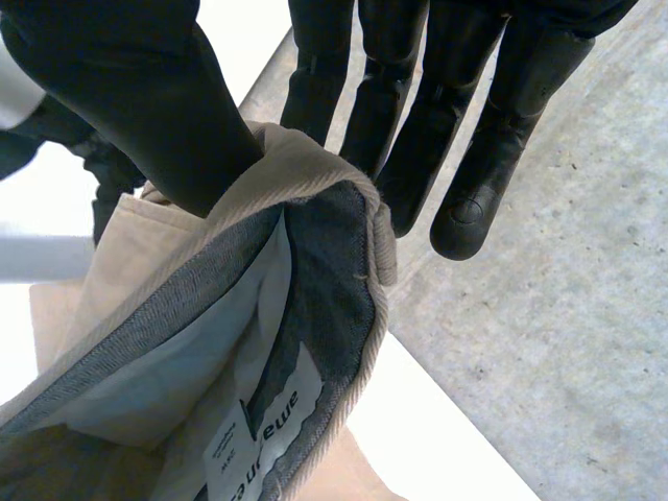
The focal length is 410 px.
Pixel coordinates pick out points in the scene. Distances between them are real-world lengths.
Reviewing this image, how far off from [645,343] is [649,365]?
0.105 ft

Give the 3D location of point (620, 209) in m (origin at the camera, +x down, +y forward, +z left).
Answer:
(-0.058, 0.620, -0.442)

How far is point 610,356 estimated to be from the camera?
62.3cm

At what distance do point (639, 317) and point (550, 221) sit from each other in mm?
188

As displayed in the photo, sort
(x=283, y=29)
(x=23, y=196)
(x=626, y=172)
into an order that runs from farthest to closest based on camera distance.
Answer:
(x=283, y=29), (x=626, y=172), (x=23, y=196)

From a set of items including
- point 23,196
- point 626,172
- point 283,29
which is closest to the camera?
point 23,196

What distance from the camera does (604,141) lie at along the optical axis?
63.2 cm

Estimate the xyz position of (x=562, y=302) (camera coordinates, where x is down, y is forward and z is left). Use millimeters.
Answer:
(88, 656, -372)

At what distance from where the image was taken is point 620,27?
2.048 feet

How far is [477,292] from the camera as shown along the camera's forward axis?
72.0 cm

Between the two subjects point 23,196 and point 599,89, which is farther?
point 599,89

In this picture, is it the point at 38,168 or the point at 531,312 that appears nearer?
the point at 38,168

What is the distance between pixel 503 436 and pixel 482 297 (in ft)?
0.777

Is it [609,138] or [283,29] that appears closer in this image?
[609,138]

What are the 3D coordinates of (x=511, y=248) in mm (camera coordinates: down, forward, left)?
(3, 694, -308)

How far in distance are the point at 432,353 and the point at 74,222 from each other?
0.603 metres

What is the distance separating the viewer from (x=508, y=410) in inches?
27.23

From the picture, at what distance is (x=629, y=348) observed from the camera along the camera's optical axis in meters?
0.612

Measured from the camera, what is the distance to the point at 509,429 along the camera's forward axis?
690mm

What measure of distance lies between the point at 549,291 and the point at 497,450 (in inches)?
11.24

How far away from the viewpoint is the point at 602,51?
63.5 cm

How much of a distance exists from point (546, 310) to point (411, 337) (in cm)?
23.7

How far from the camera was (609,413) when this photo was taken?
2.043 ft
